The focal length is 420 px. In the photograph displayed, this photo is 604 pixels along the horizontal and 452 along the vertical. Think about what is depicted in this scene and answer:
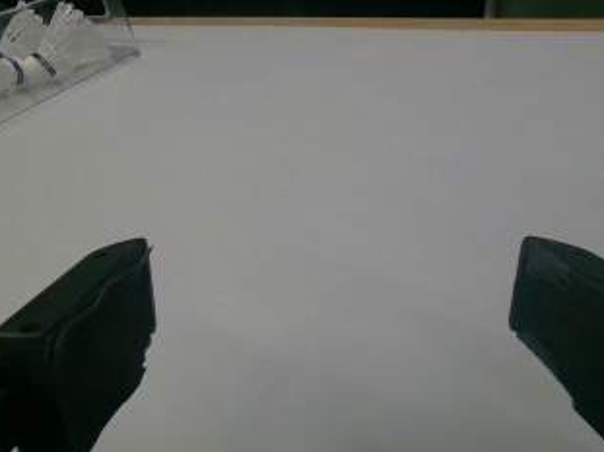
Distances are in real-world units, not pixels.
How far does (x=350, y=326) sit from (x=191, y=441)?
0.069 meters

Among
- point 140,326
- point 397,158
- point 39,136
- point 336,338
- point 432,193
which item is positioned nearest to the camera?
point 140,326

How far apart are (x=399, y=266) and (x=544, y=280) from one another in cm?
10.0

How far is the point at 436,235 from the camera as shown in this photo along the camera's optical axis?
19.6cm

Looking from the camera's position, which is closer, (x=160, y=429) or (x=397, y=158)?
(x=160, y=429)

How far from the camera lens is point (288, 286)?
184mm

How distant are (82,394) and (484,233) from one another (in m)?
0.175

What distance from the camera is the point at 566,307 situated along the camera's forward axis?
0.079m

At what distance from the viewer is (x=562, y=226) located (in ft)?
0.624

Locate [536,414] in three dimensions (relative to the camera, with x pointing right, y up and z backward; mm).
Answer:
(73, -59, -131)

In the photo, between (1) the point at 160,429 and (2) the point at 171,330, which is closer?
(1) the point at 160,429

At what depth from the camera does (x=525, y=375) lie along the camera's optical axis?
14.1 centimetres

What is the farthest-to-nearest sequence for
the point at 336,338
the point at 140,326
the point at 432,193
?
the point at 432,193 > the point at 336,338 > the point at 140,326

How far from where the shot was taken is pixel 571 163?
22.3 centimetres

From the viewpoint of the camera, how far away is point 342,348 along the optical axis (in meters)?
0.157

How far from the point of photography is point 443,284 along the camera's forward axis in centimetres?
17.4

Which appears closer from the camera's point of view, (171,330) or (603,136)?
(171,330)

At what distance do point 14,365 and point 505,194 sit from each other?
21.1 centimetres

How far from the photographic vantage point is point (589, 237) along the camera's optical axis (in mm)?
183

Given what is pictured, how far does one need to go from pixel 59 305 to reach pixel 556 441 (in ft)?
0.453

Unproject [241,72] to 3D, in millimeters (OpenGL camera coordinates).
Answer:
(-55, 139, -382)

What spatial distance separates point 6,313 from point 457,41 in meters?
0.384

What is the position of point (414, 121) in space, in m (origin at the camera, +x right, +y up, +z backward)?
(0.073, 0.068, -0.276)
